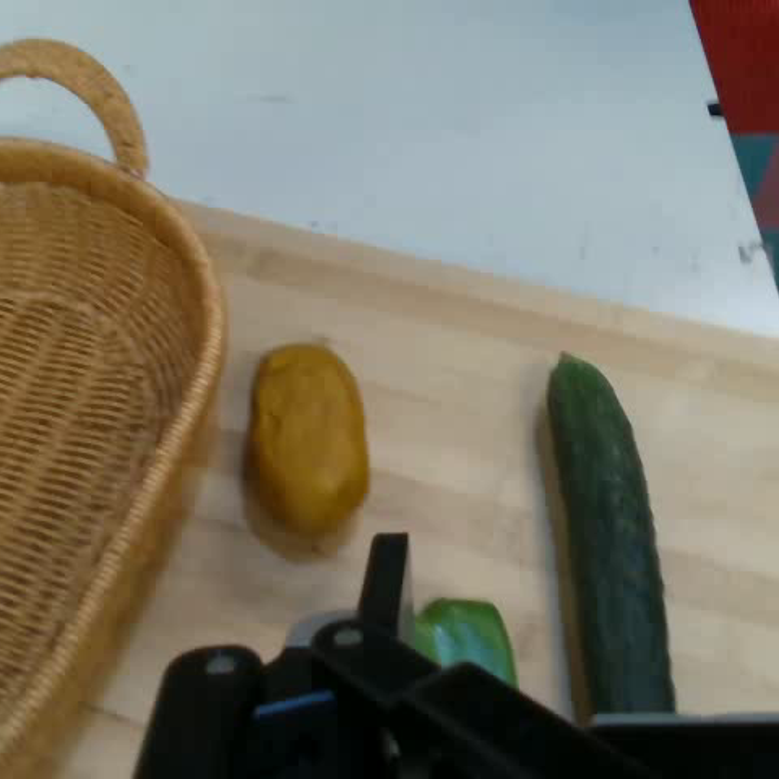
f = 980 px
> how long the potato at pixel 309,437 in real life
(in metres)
0.088
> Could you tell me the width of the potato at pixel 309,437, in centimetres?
5.1
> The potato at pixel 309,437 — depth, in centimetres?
43.0
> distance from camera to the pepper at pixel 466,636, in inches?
16.0
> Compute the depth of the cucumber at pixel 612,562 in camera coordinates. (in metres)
0.421
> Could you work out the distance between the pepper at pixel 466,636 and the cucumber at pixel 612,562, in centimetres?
7.1
